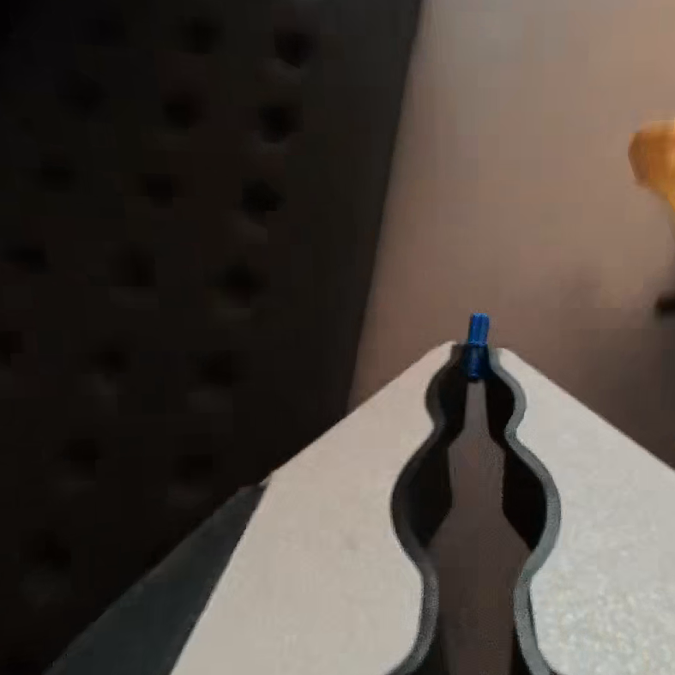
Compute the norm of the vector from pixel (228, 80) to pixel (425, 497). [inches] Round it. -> ~5 inches
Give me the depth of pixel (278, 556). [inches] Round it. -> ~3 inches
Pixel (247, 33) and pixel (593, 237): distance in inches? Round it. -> ~4 inches
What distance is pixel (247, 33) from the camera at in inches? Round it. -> ~8 inches
